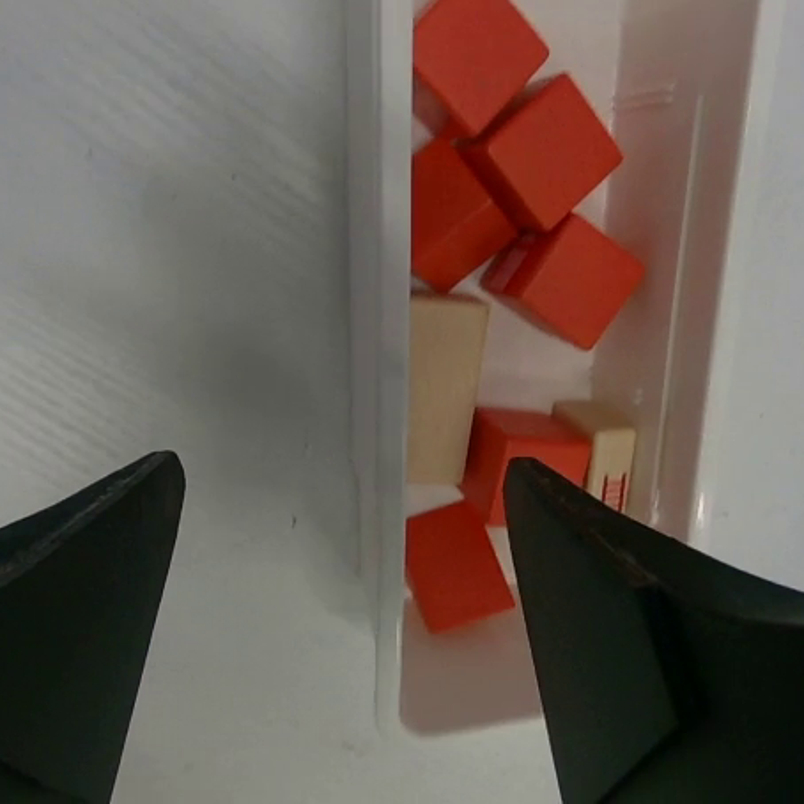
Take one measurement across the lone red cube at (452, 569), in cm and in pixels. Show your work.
True span ≈ 4.0 cm
Endpoints: (430, 511), (472, 621)
Span in pixels = sqrt((472 - 430)^2 + (621 - 511)^2) = 118 px
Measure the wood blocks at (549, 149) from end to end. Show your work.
True span ≈ 3.6 cm
Endpoints: (495, 198), (592, 111)
Span in pixels = sqrt((592 - 495)^2 + (198 - 111)^2) = 130 px
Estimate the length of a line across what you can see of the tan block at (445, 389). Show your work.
True span ≈ 6.2 cm
Endpoints: (441, 484), (450, 294)
Span in pixels = sqrt((450 - 441)^2 + (484 - 294)^2) = 190 px
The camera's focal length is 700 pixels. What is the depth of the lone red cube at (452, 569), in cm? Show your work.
Depth = focal length * true span / span in pixels = 700 * 4.0 / 118 = 23.7 cm
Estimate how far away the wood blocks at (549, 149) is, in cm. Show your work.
Depth = focal length * true span / span in pixels = 700 * 3.6 / 130 = 19.4 cm
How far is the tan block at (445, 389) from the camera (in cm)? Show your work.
Depth = focal length * true span / span in pixels = 700 * 6.2 / 190 = 22.8 cm
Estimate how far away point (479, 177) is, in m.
0.204
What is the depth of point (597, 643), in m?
0.093
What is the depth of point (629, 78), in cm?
22.5
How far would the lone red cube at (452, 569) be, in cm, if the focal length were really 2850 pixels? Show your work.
Depth = focal length * true span / span in pixels = 2850 * 4.0 / 118 = 96.6 cm
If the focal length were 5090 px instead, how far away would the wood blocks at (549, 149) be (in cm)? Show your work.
Depth = focal length * true span / span in pixels = 5090 * 3.6 / 130 = 141.0 cm
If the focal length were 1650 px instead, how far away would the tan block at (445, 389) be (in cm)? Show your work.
Depth = focal length * true span / span in pixels = 1650 * 6.2 / 190 = 53.8 cm
